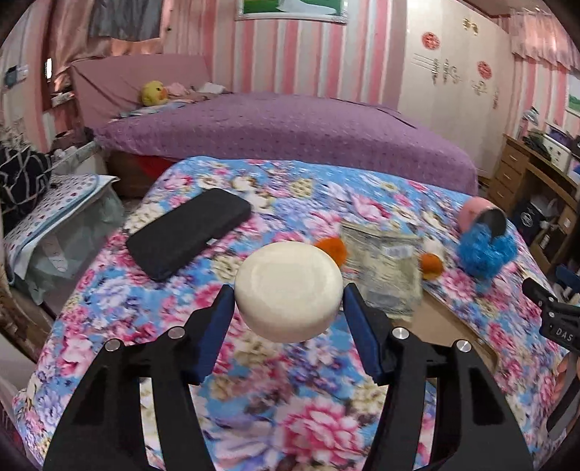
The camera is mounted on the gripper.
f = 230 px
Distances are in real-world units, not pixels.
how far away is the point at <120, 111> from the point at <123, 117>
No need to be exact.
It's about 8 centimetres.
Estimate the distance that separates the point at <372, 101> and the point at <265, 114>. No need to be exact.
Best guess: 208 centimetres.
Tell me how far into the scene the point at <120, 111> sits, measured from the camera. No need to be exact.
111 centimetres, roughly.
How far is the point at <131, 200> from the point at <215, 404>? No need to be exact.
I'd say 135 centimetres.
How far into the scene is the point at <215, 404>, counting from the camera? No need to be exact.
Roughly 12 centimetres from the viewpoint.
Please report the distance between the lens and the point at <372, 101>. No need to be exact.
Depth: 235 centimetres.
For this image, determine the depth of the point at <123, 117>. No need to be exact.
That's 111 centimetres.
